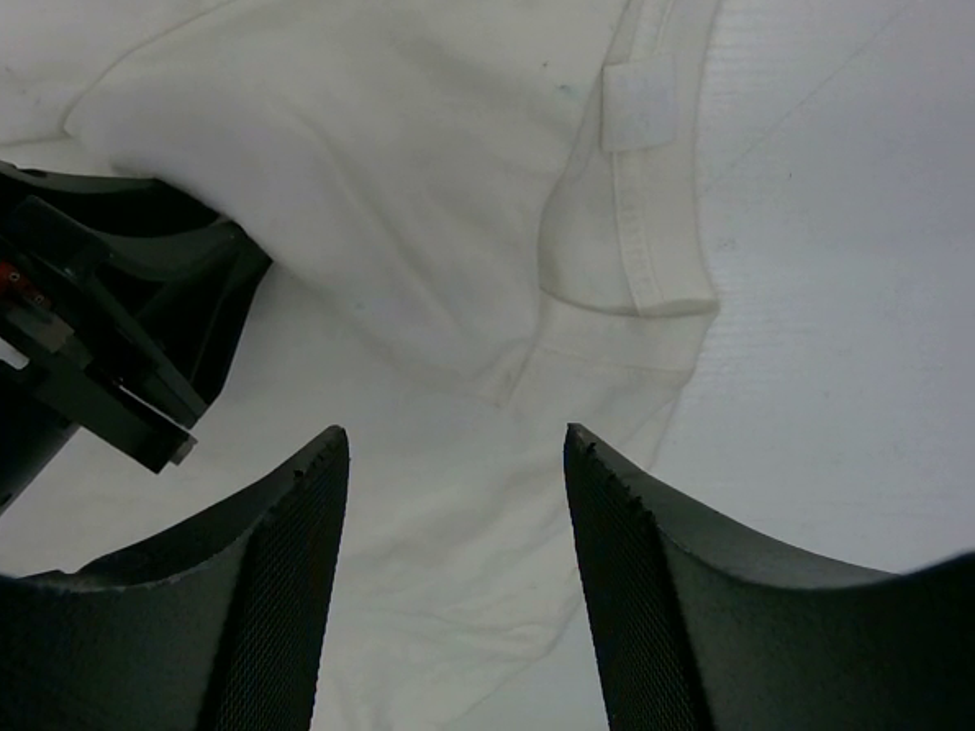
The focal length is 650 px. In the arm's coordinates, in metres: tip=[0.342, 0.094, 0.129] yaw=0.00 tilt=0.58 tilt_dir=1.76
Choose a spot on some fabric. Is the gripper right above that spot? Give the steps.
Fabric: pixel (489, 281)
Spot straight below the gripper: (495, 307)
Gap right in the image ≈ -0.003 m
Gap up in the image ≈ 0.010 m
Image right, in the arm's axes = (cos(yaw), sin(yaw)) = (cos(0.00), sin(0.00)) = (1.000, 0.000)
Image up, in the arm's axes = (-sin(yaw), cos(yaw)) = (0.000, 1.000)
Move = gap right × image right + gap up × image up = -0.003 × (1.000, 0.000) + 0.010 × (0.000, 1.000) = (-0.003, 0.010) m
Target = tip + move = (0.342, 0.094) + (-0.003, 0.010) = (0.339, 0.104) m
Distance to move = √((-0.003)² + 0.010²) = 0.010 m
Lined up (within 0.02 m)? 0.010 < 0.02, so yes
